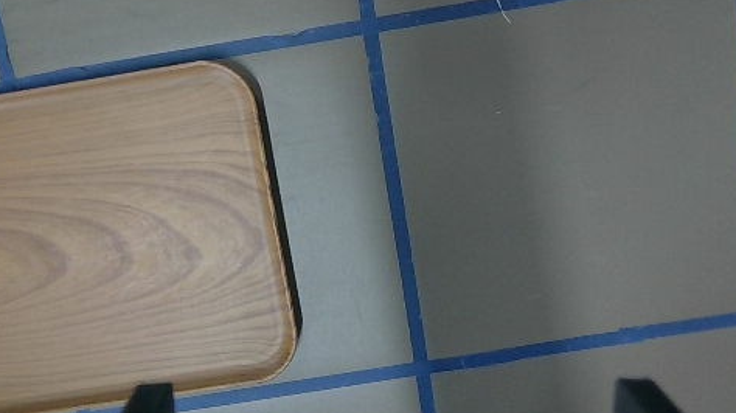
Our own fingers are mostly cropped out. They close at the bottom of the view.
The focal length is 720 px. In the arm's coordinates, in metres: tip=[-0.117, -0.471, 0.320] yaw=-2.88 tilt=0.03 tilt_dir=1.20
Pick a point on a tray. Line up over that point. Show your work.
Tray: at (52, 247)
Where the gripper would land: (362, 161)
Offset right in the picture ≈ -0.211 m
Offset up in the picture ≈ -0.058 m
Picture right, in the arm's axes = (cos(yaw), sin(yaw)) = (cos(-2.88), sin(-2.88)) = (-0.966, -0.259)
Picture up, in the arm's axes = (-sin(yaw), cos(yaw)) = (0.259, -0.966)
Move = offset right × picture right + offset up × picture up = -0.211 × (-0.966, -0.259) + (-0.058) × (0.259, -0.966) = (0.189, 0.111) m
Goal = tip + move = (-0.117, -0.471) + (0.189, 0.111) = (0.072, -0.360) m
Distance to move = √(0.189² + 0.111²) = 0.219 m
Lined up already (within 0.02 m)? 0.219 ≥ 0.02, so no
